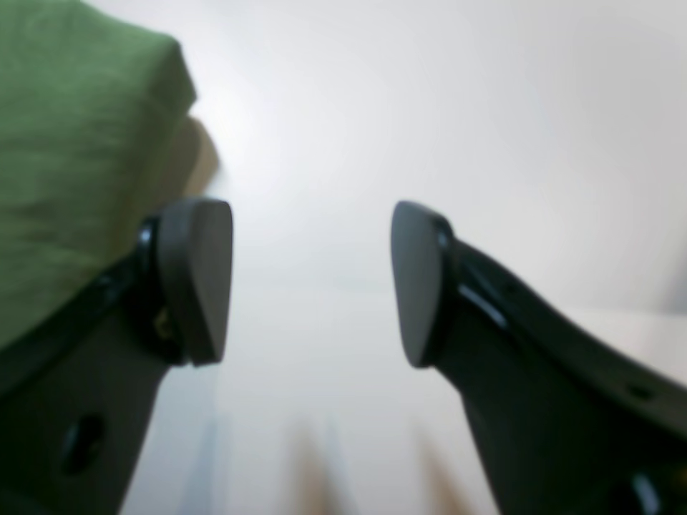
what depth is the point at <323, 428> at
19.2 centimeters
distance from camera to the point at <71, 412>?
5.9 centimeters
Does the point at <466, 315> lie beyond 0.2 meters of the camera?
no
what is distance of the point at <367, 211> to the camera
22.2 centimeters
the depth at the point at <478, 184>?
23.5 centimeters
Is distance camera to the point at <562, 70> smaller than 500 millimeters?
yes
